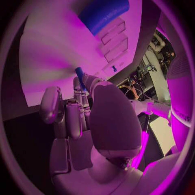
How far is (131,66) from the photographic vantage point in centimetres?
34.1

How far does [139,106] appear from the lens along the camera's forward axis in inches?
13.87

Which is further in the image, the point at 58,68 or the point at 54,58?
the point at 58,68

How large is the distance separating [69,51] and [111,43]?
0.285ft

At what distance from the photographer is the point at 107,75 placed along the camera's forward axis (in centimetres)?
26.6

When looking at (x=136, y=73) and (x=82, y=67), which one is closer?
(x=82, y=67)

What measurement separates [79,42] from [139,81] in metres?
0.723

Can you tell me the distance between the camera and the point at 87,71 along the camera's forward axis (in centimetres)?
17.0

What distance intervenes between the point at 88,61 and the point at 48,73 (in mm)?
99

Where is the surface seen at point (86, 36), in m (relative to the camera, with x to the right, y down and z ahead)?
(-0.016, -0.088, 0.074)

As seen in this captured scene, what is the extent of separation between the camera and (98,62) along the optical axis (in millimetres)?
156

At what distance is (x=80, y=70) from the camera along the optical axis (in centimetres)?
11.9

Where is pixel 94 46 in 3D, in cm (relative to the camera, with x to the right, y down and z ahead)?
(-0.3, -8.9, 9.9)

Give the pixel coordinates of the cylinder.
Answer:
[103, 14]

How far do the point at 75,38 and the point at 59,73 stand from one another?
0.075 m

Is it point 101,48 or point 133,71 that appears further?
point 133,71

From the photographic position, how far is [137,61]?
0.985ft

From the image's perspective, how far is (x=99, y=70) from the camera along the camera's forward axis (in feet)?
0.642
